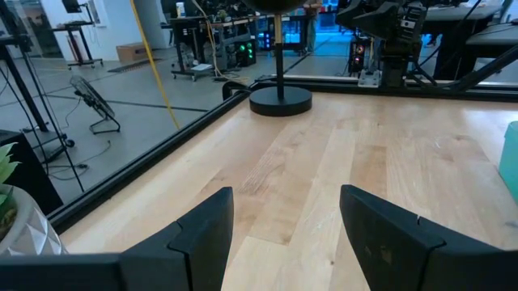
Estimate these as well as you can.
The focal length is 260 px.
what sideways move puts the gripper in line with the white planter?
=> Left 14.0 centimeters.
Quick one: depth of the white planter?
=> 14.6 centimeters.
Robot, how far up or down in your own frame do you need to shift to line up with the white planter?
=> Down 4.3 centimeters.
